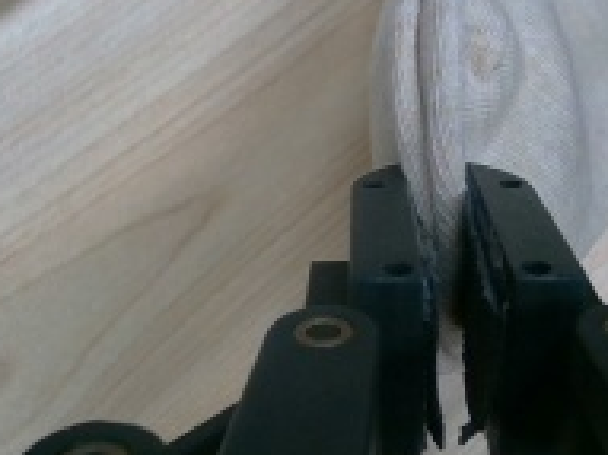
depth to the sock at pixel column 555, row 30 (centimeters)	13.7
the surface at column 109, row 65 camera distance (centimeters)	13.8
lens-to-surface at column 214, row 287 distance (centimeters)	14.1
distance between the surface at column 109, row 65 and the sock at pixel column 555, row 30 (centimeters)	8.9
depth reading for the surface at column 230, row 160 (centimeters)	14.2
